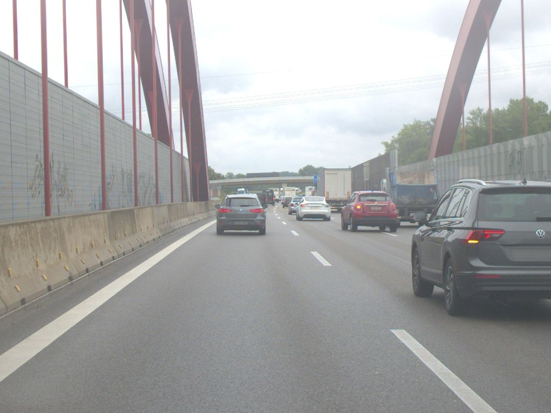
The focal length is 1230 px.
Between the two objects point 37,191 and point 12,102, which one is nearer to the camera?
point 12,102

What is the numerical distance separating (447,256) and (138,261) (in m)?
11.7

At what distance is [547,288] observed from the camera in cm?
1279

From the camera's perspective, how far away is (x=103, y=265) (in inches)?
860

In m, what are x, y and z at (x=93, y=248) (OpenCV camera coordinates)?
(-3.23, 0.74, 21.75)

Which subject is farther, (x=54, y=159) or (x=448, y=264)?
(x=54, y=159)

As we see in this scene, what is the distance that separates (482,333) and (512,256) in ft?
3.03

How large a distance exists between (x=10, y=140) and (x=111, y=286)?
9906 millimetres

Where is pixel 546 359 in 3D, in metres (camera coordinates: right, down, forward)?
(2.43, 1.37, 11.08)

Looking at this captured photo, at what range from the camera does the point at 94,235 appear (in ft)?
72.1

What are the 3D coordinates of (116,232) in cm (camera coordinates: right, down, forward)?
(-330, 54, 2544)

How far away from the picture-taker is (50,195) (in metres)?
32.7

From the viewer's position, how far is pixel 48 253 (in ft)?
56.4

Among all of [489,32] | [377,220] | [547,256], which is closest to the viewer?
[547,256]

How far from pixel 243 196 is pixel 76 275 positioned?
22758 millimetres

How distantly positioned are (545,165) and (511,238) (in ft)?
154

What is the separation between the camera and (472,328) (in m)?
13.5

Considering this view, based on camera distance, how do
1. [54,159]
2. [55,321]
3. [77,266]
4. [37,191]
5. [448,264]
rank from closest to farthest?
1. [55,321]
2. [448,264]
3. [77,266]
4. [37,191]
5. [54,159]

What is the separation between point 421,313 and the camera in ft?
50.1

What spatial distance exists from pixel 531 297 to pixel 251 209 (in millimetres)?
28539

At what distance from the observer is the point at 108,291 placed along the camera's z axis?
17.9 metres

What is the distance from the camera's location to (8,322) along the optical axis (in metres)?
13.4

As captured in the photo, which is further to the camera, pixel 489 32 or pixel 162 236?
pixel 489 32
